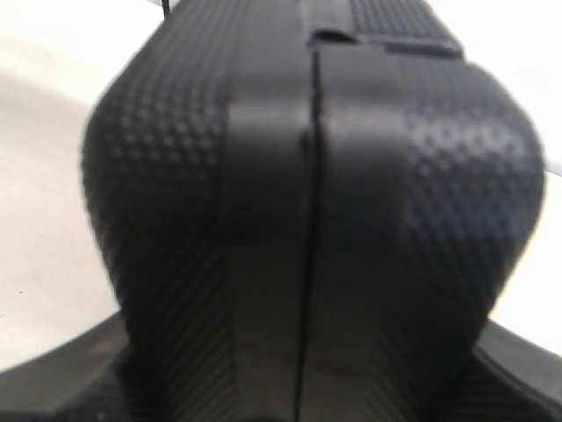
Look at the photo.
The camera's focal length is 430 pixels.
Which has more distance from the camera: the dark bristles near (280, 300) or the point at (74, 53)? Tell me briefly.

This photo doesn't show any dark bristles.

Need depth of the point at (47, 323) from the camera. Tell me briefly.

I'd say 25.6 cm.

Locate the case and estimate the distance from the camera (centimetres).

(176, 176), 5.4 cm

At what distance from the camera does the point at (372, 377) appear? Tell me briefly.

Looks like 7.2 cm.

